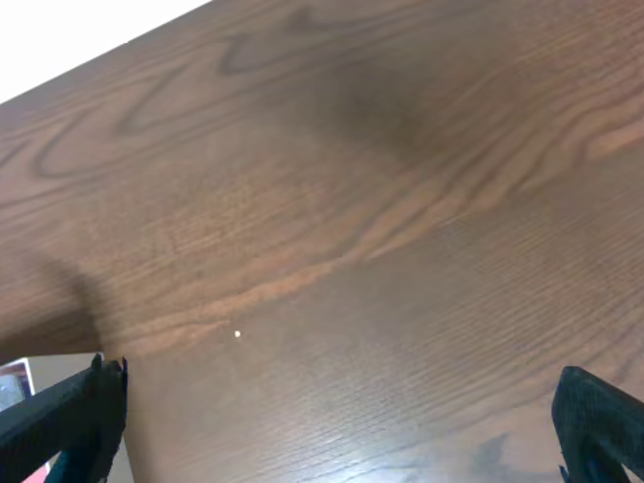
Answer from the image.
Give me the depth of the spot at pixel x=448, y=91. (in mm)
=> 426 millimeters
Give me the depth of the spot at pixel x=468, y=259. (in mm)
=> 389 millimeters
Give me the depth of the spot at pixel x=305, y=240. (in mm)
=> 420 millimeters
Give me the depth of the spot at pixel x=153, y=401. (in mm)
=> 415 millimeters
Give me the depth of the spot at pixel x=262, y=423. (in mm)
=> 392 millimeters
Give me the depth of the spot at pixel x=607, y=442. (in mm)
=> 76 millimeters
